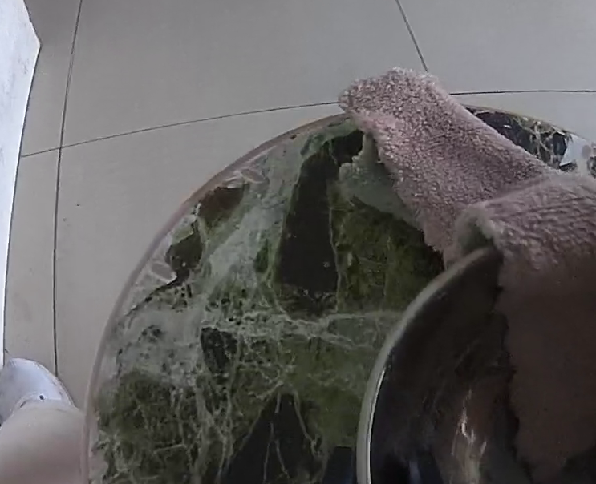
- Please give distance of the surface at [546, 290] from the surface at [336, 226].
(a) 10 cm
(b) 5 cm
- a
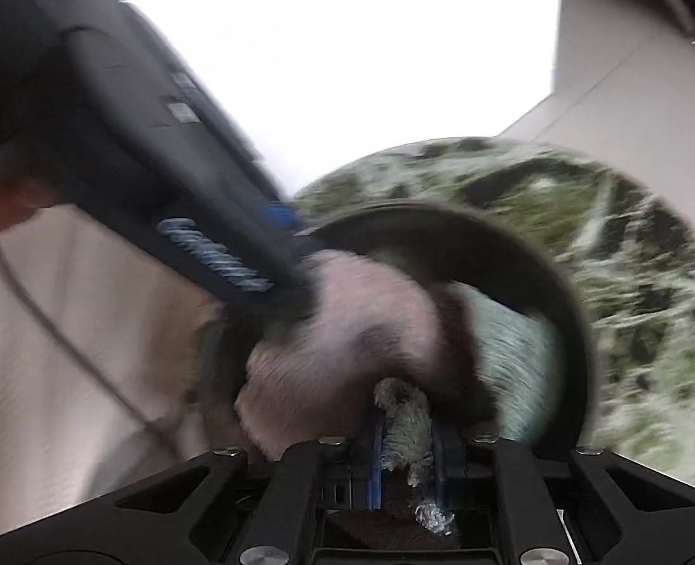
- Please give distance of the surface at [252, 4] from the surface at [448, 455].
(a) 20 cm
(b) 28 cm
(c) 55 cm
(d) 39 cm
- c
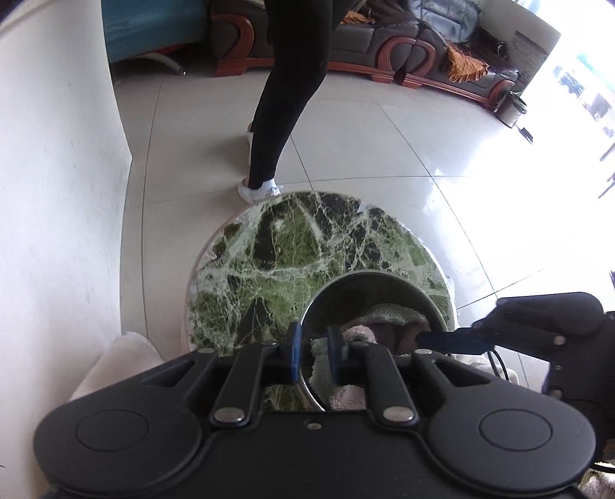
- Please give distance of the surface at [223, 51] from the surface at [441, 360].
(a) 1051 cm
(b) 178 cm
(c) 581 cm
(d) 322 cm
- b
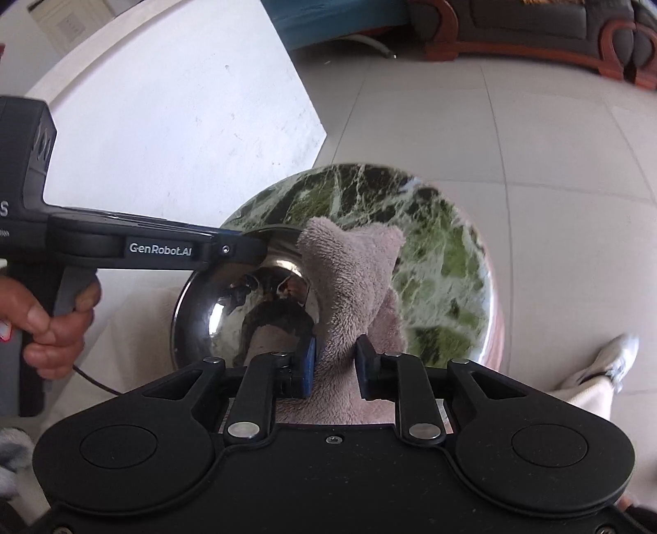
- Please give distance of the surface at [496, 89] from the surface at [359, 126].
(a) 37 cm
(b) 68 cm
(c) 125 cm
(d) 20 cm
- b
